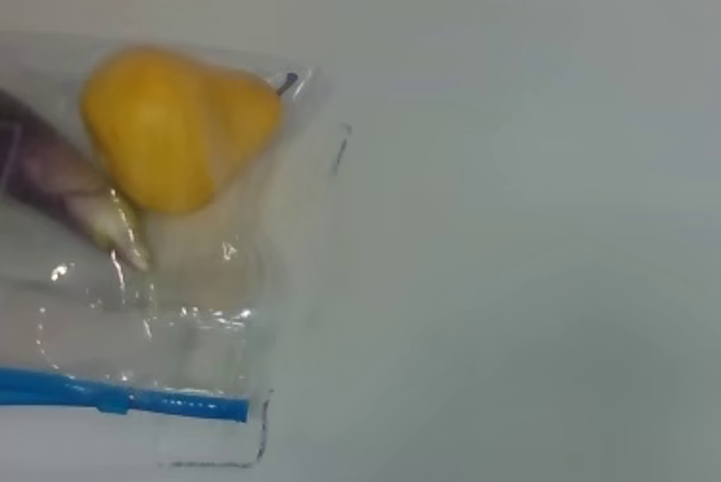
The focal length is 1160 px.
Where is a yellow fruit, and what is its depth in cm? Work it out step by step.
Location: (177, 123)
Opposite edges: (113, 56), (233, 175)
Size in pixels = √((233 − 113)² + (175 − 56)²) = 169 px
Physical size ≈ 7.3 cm
Distance = focal length × physical size / size in pixels = 1160 × 7.3 / 169 = 50.1 cm
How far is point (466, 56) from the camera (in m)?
0.634
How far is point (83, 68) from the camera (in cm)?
62.9
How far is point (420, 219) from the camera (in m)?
0.552
